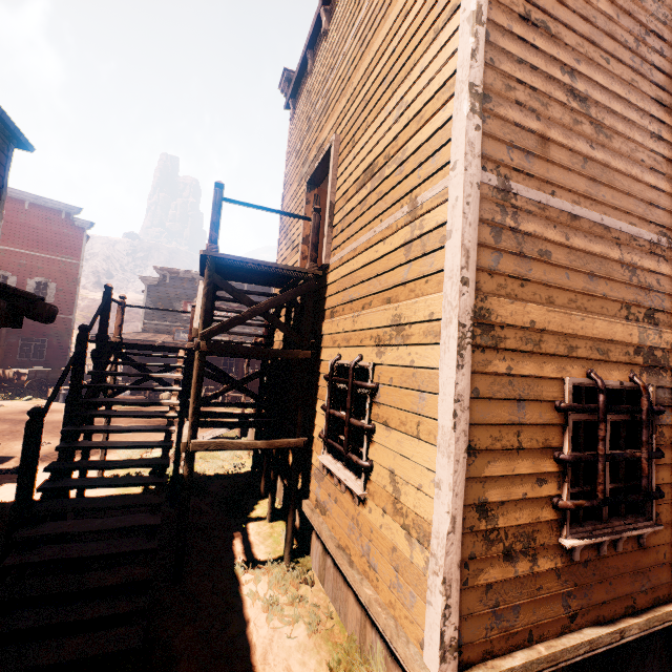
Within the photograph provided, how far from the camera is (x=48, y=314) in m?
3.28

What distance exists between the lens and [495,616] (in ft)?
9.07

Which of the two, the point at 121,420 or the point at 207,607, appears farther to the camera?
the point at 121,420

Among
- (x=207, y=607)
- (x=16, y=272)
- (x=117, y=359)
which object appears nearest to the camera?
(x=207, y=607)

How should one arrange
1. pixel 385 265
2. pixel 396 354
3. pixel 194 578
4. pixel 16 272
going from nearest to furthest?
pixel 396 354, pixel 385 265, pixel 194 578, pixel 16 272

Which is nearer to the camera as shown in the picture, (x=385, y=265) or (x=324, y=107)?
(x=385, y=265)

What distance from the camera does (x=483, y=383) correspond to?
2816mm

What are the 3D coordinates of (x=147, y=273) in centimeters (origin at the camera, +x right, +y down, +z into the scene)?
(-4484, -1486, 7994)

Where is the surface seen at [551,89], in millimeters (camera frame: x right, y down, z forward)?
(2113, -2412, 3291)

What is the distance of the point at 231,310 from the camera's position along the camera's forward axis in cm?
716

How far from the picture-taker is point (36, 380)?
18531 mm

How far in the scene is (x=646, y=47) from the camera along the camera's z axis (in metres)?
3.97

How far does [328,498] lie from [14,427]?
13.8 metres

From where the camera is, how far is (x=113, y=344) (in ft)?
23.1

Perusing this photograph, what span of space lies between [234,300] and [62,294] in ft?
79.4

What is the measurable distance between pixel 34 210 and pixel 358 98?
2760cm

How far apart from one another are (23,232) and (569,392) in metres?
31.0

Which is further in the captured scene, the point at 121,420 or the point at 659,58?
the point at 121,420

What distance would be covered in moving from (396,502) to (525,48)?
4.51 m

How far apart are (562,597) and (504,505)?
116 cm

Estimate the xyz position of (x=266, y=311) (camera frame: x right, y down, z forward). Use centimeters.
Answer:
(-111, -39, 536)

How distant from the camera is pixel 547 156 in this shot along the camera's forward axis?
322 centimetres

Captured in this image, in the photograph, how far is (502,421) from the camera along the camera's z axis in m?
2.86
